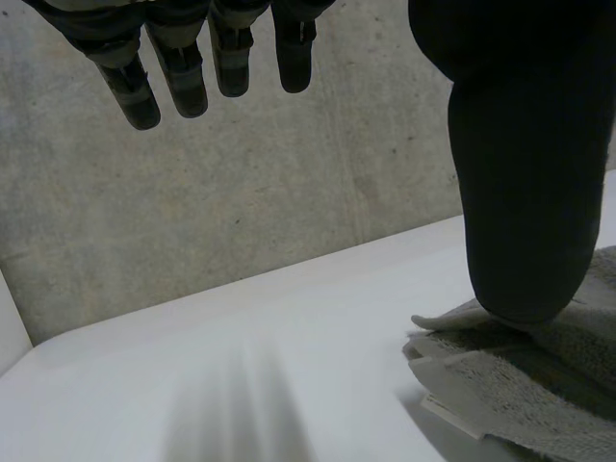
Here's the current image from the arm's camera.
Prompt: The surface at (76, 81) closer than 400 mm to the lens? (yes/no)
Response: No.

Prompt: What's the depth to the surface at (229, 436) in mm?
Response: 287 mm.

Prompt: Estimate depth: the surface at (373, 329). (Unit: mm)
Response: 397 mm.

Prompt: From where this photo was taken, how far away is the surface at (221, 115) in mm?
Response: 613 mm.

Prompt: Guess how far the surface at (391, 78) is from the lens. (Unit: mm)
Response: 671 mm.

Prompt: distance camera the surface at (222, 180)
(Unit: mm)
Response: 628 mm.

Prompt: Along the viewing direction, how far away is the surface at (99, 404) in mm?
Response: 370 mm.

